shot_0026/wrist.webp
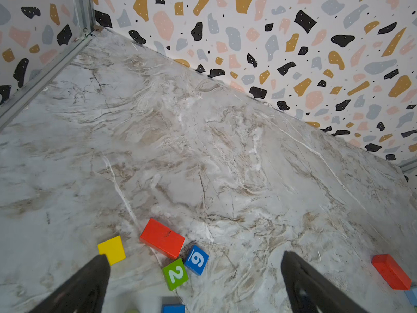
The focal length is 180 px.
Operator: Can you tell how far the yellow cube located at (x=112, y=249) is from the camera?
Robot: Approx. 9.1 inches.
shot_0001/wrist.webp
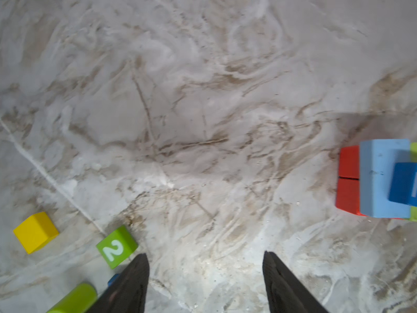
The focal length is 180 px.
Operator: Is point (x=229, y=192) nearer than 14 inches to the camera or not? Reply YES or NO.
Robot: YES.
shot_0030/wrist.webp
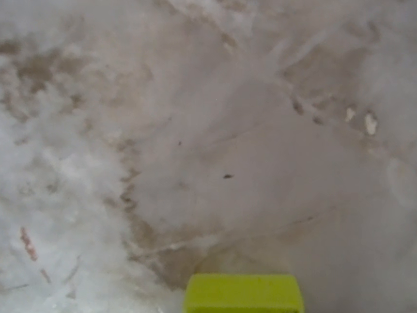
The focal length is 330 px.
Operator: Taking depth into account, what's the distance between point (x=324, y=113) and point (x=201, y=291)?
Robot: Approx. 2.1 inches.
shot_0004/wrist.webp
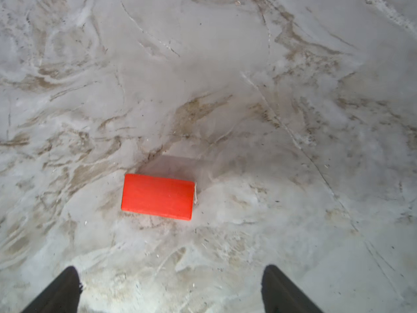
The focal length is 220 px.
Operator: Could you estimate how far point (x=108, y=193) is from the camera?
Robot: Approx. 8.1 inches.
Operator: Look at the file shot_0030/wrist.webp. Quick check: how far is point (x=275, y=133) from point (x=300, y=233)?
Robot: Approx. 1.1 inches.
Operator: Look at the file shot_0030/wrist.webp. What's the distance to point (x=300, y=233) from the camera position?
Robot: Approx. 3.5 inches.
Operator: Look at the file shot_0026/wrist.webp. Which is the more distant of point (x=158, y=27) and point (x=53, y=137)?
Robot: Point (x=158, y=27).
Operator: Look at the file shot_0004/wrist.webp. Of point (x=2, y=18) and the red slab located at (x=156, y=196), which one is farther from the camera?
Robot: Point (x=2, y=18).
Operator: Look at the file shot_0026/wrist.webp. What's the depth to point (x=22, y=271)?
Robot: Approx. 7.6 inches.
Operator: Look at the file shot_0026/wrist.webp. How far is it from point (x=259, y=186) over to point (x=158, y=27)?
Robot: Approx. 18.6 inches.
